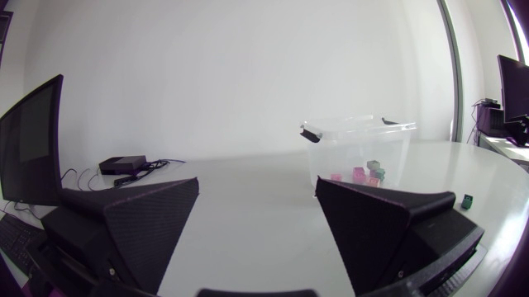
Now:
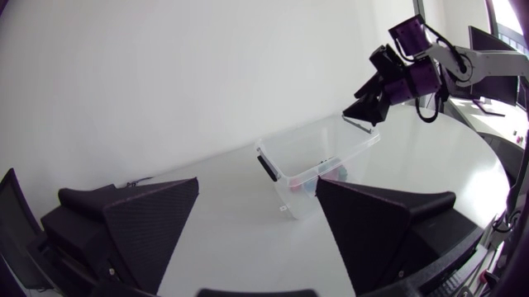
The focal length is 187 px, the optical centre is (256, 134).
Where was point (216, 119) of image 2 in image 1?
[264, 120]
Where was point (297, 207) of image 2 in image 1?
hidden
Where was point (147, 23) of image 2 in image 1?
[220, 23]
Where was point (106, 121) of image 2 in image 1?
[160, 96]
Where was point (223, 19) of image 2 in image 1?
[284, 33]
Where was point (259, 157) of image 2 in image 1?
[303, 131]
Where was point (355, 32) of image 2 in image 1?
[397, 64]
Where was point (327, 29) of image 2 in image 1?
[372, 57]
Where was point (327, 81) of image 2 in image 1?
[371, 106]
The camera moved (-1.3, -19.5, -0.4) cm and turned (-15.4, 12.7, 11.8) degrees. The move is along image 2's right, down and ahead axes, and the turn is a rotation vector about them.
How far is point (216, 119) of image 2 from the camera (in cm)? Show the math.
Match in image 1: (264, 120)
Lens distortion: small
Without the rotation = (264, 120) rotated by (15.4, -12.7, -11.8) degrees = (213, 70)
Disparity in y = 70 - 119 = -49 px
Pixels from centre = 70 - 134 = -64 px
Depth = (focal length * move down - pixels from centre * move ahead) / disparity = (187 * (-19.5) - (-64) * (-0.4)) / (-49) = (-3646.5 - 25.6) / (-49) = -3672.1 / (-49) = 74.9 cm
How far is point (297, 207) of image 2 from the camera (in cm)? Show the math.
Match in image 1: hidden, so can't triangulate
Estimated depth ≈ 40.7 cm
